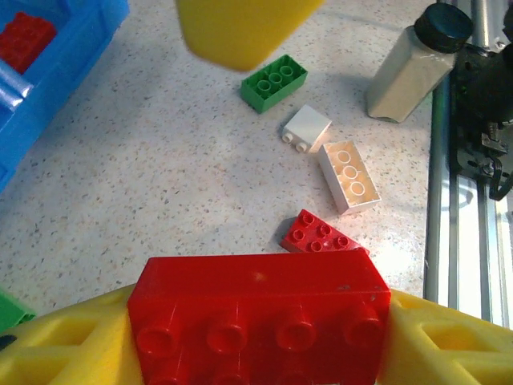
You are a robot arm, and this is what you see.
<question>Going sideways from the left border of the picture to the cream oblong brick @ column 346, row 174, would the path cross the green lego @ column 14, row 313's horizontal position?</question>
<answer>yes</answer>
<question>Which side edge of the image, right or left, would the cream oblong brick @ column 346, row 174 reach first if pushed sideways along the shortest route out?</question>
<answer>right</answer>
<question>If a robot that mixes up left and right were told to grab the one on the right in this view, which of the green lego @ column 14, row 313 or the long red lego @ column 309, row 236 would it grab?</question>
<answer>the green lego</answer>
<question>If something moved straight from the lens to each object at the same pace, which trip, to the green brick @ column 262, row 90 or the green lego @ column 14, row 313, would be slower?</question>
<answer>the green brick</answer>
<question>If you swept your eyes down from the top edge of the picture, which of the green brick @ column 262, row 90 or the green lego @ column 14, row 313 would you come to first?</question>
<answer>the green brick</answer>
